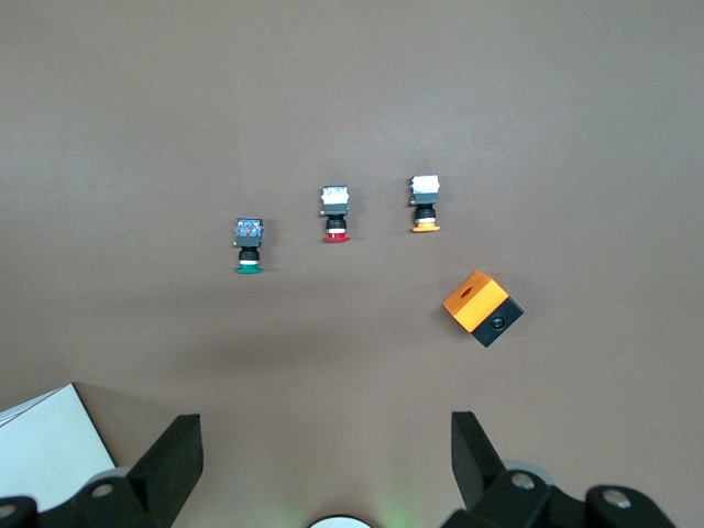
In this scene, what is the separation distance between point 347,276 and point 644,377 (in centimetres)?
48.7

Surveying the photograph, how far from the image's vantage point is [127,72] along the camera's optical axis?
59.2cm

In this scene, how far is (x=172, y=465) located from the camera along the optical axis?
125 millimetres

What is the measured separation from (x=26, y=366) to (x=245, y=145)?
1.604ft

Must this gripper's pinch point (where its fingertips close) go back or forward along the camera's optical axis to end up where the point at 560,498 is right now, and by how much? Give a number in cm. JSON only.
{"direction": "back", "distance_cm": 6.0}

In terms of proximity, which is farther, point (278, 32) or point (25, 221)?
point (25, 221)

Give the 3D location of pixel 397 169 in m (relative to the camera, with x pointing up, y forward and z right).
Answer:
(0.137, 0.611, 0.062)

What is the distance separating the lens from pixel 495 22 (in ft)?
1.895

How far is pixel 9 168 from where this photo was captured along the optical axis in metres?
0.614

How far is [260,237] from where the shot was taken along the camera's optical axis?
60.2 centimetres

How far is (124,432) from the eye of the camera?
0.674 meters

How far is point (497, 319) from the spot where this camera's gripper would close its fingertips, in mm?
450

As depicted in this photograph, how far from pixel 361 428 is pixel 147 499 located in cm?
59.4

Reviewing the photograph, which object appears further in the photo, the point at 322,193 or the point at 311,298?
the point at 311,298

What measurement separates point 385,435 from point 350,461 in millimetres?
73

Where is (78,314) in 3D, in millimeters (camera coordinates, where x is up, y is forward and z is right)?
(-74, 647, -423)

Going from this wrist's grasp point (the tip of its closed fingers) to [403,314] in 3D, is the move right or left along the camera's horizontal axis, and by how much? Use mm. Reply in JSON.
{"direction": "right", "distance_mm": 84}

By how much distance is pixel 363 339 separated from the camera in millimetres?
648

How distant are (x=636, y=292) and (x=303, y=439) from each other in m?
0.559

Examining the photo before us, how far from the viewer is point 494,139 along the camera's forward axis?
0.602 metres

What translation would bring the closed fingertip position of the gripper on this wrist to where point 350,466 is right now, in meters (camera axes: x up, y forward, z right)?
(-0.264, 0.518, 0.004)

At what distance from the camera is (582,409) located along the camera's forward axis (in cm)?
66.3

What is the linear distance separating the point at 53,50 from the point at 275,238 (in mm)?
402

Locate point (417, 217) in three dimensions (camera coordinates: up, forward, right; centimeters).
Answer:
(6.8, 59.8, 8.8)
